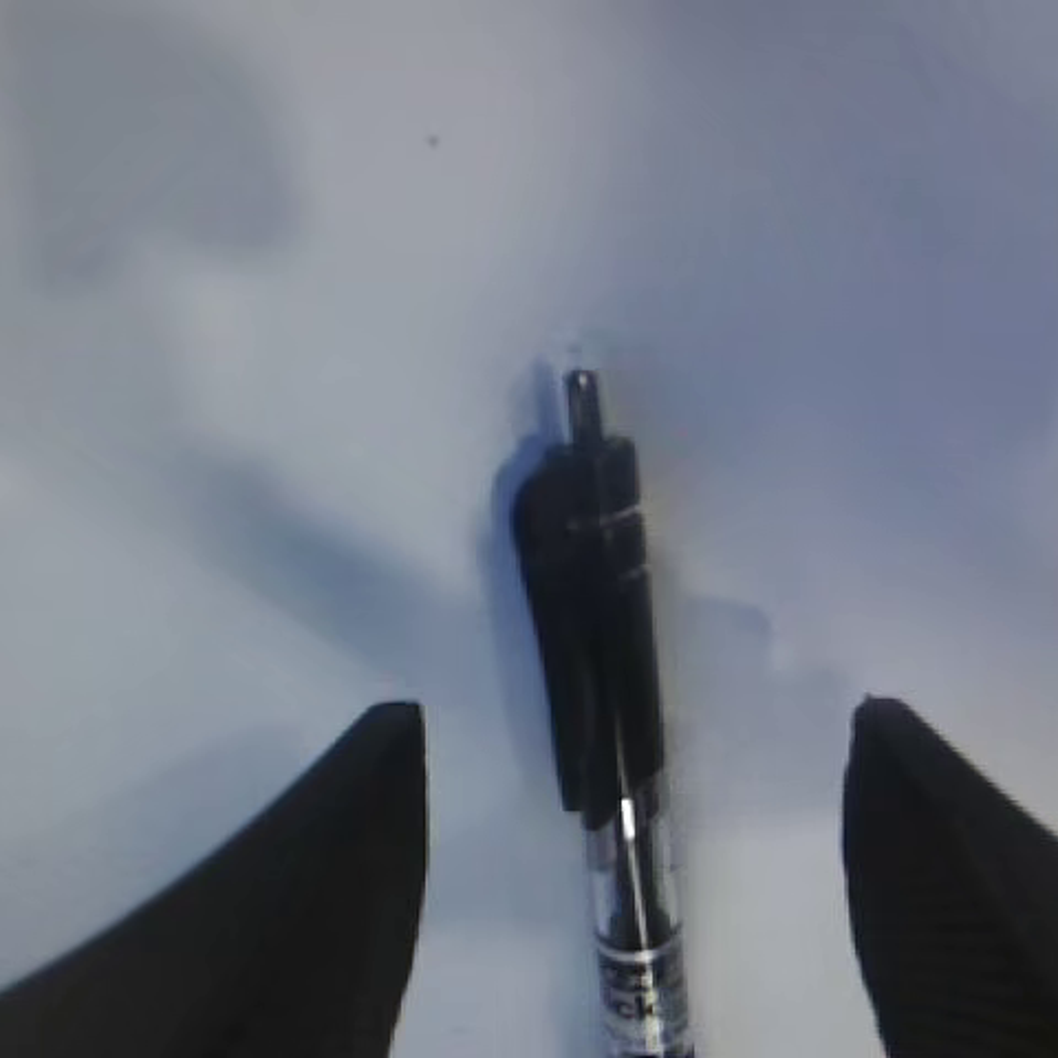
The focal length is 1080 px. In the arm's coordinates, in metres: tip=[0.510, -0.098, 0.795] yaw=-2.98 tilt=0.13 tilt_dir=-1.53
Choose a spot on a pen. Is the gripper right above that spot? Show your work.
Pen: pixel (580, 538)
Spot straight below the gripper: (635, 721)
Offset right in the picture ≈ -0.007 m
Offset up in the picture ≈ 0.023 m
Picture right, in the arm's axes = (cos(yaw), sin(yaw)) = (cos(-2.98), sin(-2.98)) = (-0.987, -0.161)
Picture up, in the arm's axes = (-sin(yaw), cos(yaw)) = (0.161, -0.987)
Move = offset right * picture right + offset up * picture up = -0.007 * (-0.987, -0.161) + 0.023 * (0.161, -0.987) = (0.011, -0.022) m
Target = tip + move = (0.510, -0.098) + (0.011, -0.022) = (0.521, -0.120) m
Length of the move = sqrt(0.011^2 + (-0.022)^2) = 0.025 m
Lined up (within 0.02 m)? 0.025 >= 0.02, so no
